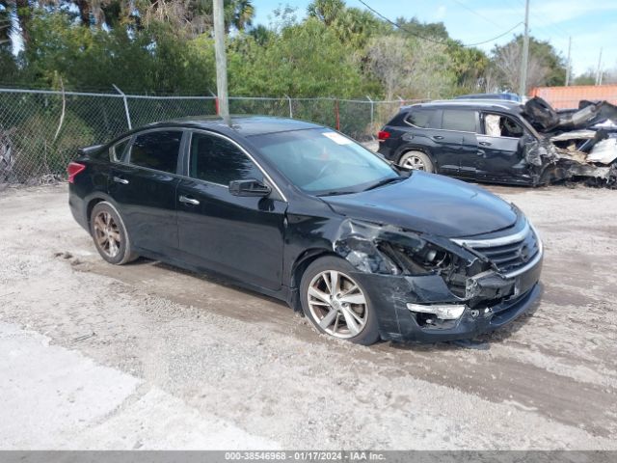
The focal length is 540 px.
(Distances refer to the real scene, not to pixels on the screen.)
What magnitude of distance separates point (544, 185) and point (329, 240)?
806 centimetres

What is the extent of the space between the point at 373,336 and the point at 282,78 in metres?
14.6

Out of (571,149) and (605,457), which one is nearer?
(605,457)

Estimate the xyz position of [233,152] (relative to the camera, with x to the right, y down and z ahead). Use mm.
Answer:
(-644, -677, 4676)

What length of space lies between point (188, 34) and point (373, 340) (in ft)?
71.0

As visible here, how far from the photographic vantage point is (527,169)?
1003 cm

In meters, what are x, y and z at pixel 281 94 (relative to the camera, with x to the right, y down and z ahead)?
(-0.85, -4.40, 17.38)

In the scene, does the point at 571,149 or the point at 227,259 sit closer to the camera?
the point at 227,259

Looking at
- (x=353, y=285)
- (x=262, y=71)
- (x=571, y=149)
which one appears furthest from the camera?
(x=262, y=71)

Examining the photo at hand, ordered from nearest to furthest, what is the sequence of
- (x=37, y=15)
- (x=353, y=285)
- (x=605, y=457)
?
(x=605, y=457) < (x=353, y=285) < (x=37, y=15)

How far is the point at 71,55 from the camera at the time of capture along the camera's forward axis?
40.3 ft

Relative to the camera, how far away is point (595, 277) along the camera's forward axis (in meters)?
5.48

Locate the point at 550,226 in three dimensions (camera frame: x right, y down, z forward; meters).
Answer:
(3.41, -0.07, 7.64)

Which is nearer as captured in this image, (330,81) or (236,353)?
(236,353)

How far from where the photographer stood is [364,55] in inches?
1342

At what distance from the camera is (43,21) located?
1230cm

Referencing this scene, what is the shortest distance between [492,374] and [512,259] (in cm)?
84

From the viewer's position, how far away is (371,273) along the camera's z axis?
145 inches

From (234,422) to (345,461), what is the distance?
2.28ft

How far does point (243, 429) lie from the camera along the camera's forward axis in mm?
3035

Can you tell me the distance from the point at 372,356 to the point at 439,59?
35.8m

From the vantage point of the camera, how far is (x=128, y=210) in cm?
552

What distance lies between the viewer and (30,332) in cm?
433
